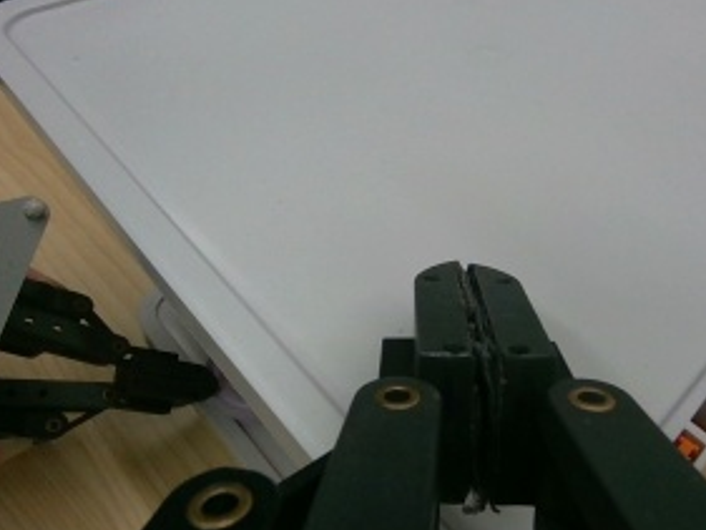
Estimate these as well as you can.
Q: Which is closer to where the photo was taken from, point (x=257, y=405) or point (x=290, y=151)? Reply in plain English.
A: Point (x=257, y=405) is closer.
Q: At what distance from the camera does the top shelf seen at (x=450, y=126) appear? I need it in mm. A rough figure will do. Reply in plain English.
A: The top shelf seen at (x=450, y=126) sits about 155 mm away.
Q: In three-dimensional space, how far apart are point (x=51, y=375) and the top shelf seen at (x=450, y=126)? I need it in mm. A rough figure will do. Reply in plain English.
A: Close to 256 mm.
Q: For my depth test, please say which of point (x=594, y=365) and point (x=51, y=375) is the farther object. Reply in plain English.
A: That would be point (x=51, y=375).
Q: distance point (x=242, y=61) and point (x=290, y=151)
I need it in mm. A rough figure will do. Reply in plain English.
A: Roughly 48 mm in a straight line.
